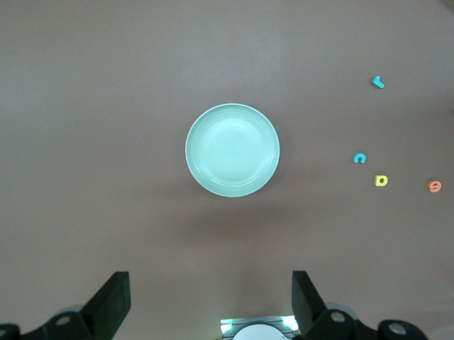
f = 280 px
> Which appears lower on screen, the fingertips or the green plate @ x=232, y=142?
The fingertips
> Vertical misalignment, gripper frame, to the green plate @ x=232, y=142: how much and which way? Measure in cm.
9.1 cm up
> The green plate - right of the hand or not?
Yes
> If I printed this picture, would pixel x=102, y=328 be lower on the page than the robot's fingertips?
Yes
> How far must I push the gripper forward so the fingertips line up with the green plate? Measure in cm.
43.1 cm
